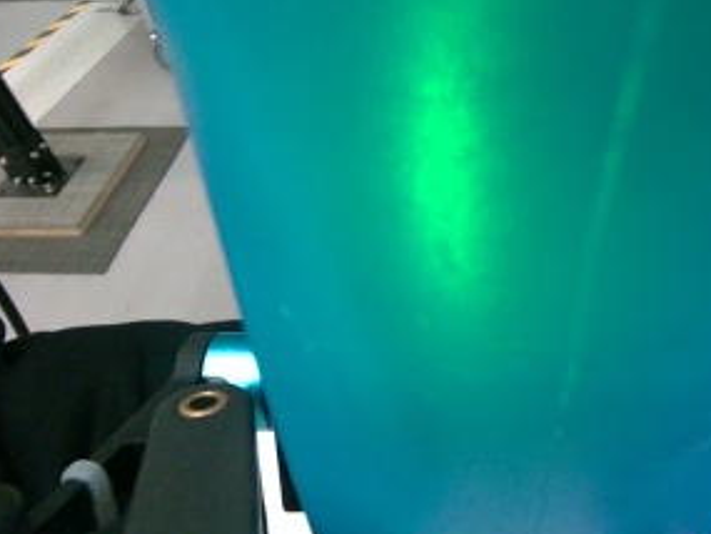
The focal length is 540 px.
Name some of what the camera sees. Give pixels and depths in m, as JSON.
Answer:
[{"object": "bottle", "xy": [540, 273], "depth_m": 0.043}]

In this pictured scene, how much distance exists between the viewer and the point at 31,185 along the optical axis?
150.5cm

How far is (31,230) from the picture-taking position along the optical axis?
4.503 feet

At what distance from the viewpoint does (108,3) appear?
7.777 ft

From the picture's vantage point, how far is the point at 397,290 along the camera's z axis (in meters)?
0.047

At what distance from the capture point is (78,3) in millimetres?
2504

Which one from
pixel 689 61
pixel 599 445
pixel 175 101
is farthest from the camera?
pixel 175 101

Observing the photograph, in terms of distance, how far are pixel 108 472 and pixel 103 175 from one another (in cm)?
157.3

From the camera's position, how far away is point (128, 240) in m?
1.323

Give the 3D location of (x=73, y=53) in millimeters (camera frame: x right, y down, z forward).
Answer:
(-1013, -775, 2095)

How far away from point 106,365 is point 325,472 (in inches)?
12.19

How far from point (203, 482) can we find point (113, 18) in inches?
102.57

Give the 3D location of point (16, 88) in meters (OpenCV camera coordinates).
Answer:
(-1.109, -0.589, 1.925)

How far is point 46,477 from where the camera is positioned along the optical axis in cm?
29.8

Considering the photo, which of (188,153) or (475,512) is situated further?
(188,153)

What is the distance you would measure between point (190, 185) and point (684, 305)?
1.495 metres

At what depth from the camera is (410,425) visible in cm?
5.6

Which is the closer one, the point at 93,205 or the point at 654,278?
the point at 654,278
